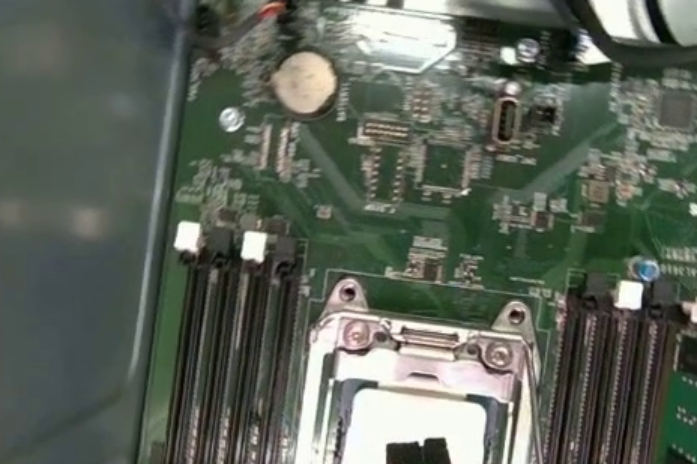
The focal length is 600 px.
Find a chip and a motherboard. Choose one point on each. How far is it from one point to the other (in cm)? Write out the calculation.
Chip: pixel (676, 111), depth ≈ 19.7 cm
Motherboard: pixel (515, 251), depth ≈ 19.7 cm
Gap in the image plane ≈ 7.1 cm
Depth gap = 19.7 - 19.7 = 0.0 cm
Distance = sqrt(gap in the image plane^2 + depth gap^2) = sqrt(7.1^2 + 0.0^2) = 7.1 cm
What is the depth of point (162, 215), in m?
0.196
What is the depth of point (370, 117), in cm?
19.8
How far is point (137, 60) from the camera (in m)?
0.167
